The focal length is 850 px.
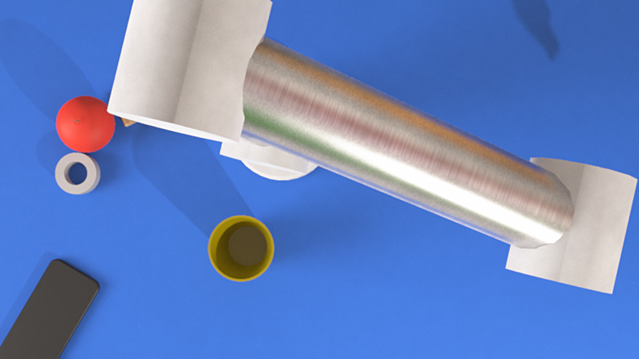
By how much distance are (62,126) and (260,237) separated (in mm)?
297

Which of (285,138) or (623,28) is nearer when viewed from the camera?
(285,138)

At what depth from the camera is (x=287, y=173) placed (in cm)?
111.5

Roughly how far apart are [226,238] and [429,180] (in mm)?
471

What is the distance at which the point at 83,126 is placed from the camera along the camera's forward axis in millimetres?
1090

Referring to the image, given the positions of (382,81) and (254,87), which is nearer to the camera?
(254,87)

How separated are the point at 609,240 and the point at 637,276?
38.3cm

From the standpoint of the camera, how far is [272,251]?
1.067 m

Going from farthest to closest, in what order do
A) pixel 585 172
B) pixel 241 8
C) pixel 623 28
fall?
pixel 623 28 > pixel 585 172 > pixel 241 8

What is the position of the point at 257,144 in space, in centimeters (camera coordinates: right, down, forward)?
(-6.8, -3.8, 92.8)

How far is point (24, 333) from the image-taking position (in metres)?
1.143

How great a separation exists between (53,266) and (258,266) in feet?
0.928

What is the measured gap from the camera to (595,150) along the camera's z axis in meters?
1.141

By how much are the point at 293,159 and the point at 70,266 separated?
388 mm

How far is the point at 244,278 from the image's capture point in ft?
3.516

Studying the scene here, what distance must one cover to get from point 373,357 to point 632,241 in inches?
15.02

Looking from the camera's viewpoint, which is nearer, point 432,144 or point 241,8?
point 241,8

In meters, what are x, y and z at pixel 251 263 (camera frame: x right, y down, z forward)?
(-0.092, 0.114, 1.143)

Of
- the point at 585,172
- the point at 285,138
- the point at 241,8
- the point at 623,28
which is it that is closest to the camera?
the point at 241,8

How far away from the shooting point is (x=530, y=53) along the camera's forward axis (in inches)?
45.20

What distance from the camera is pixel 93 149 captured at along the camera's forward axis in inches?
43.86

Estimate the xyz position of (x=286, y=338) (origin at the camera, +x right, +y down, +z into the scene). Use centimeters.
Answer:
(-4.5, 21.5, 114.2)

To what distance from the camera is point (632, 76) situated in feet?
3.751
